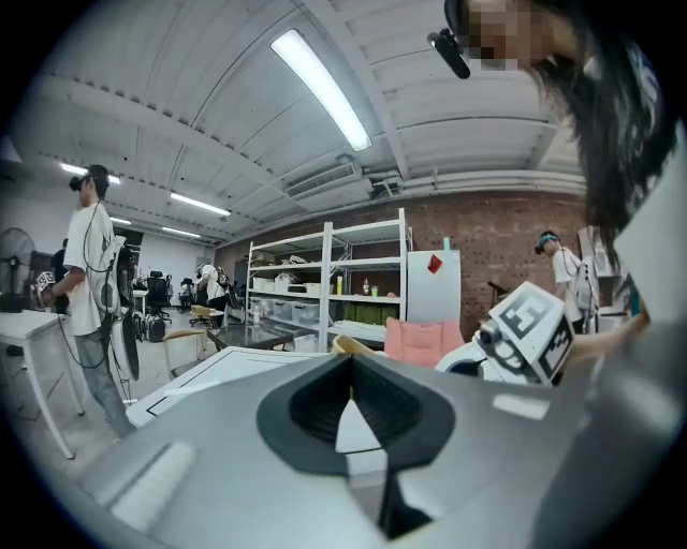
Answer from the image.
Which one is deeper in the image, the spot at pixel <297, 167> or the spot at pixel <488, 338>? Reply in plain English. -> For the spot at pixel <488, 338> versus the spot at pixel <297, 167>, the deeper object is the spot at pixel <297, 167>.
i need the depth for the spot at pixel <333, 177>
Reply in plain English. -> Seen from the camera, the spot at pixel <333, 177> lies at a depth of 2.13 m.
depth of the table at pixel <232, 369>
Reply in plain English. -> The camera sees the table at pixel <232, 369> at a depth of 0.48 m.
